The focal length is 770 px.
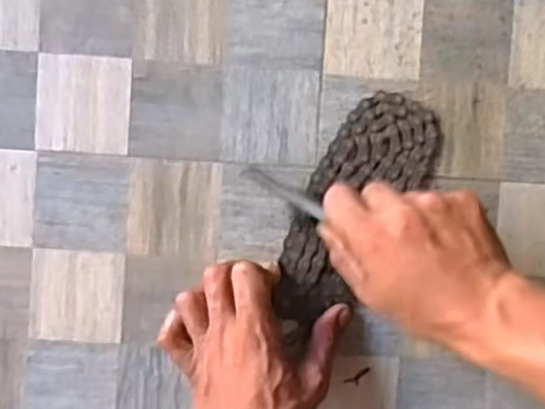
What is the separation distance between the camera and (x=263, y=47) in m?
0.553

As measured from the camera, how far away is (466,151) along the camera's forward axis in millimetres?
552

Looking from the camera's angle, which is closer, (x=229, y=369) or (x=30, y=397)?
(x=229, y=369)

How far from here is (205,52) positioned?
0.556 meters

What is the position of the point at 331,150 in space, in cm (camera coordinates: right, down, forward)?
(4.2, -3.8, 55.1)

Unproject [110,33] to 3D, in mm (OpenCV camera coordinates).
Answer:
(-113, -120, 556)

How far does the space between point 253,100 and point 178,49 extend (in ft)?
0.209

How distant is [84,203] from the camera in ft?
1.847

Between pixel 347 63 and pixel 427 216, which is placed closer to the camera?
pixel 427 216

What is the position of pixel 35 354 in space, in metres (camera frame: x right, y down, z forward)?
(-0.168, 0.108, 0.569)

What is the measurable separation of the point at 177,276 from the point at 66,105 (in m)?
0.144

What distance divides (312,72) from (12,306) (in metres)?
0.271

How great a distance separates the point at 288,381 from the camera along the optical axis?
503 millimetres

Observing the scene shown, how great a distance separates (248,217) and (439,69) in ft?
0.573

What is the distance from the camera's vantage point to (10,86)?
564 mm

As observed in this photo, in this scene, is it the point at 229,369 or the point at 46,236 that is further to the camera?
the point at 46,236

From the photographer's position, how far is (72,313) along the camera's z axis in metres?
0.568

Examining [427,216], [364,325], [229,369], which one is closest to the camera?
[427,216]

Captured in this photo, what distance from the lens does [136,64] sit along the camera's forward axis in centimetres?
55.7

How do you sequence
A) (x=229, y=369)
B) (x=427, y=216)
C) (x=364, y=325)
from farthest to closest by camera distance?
(x=364, y=325)
(x=229, y=369)
(x=427, y=216)

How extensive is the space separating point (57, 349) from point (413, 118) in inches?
12.02

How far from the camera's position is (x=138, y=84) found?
0.559 metres

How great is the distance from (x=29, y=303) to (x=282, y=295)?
18.1 cm
